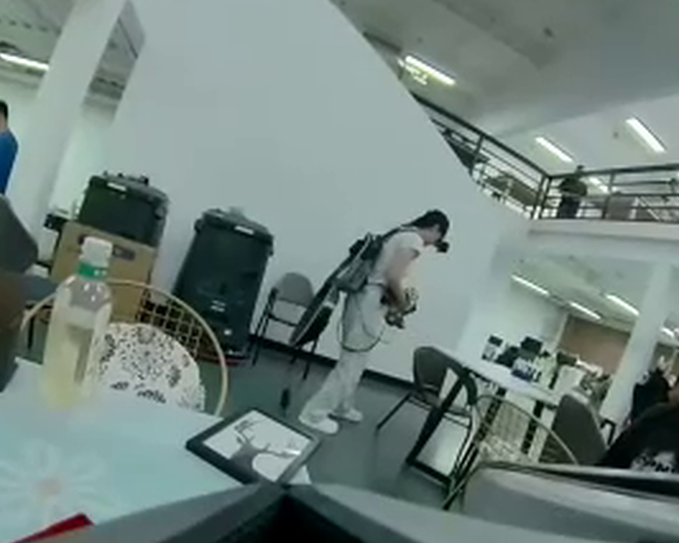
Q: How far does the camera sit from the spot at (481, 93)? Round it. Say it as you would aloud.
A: five hundred sixty-five centimetres
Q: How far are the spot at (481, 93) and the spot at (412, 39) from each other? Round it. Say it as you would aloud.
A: one hundred thirty-three centimetres
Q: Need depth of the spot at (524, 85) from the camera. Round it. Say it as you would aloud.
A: five hundred twenty-five centimetres
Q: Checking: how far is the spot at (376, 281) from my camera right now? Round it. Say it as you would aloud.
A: two hundred thirty-one centimetres
